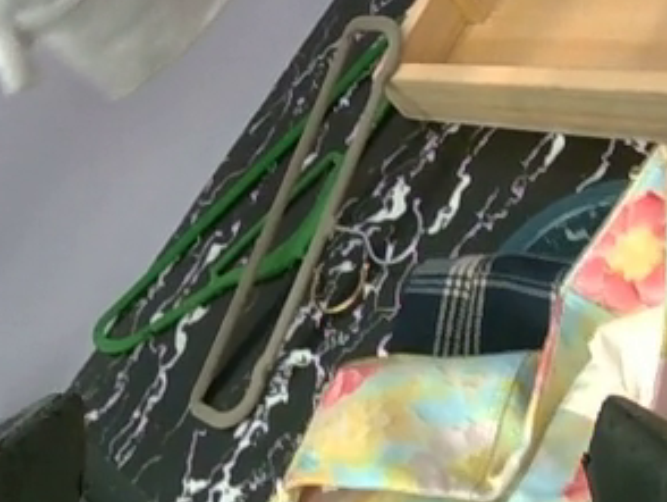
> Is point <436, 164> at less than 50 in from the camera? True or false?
True.
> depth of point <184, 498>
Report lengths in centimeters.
65.0
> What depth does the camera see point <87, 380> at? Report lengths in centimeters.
80.1
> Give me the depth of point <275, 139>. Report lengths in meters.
0.832
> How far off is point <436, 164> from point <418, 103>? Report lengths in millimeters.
53
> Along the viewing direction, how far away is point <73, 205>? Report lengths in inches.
33.3
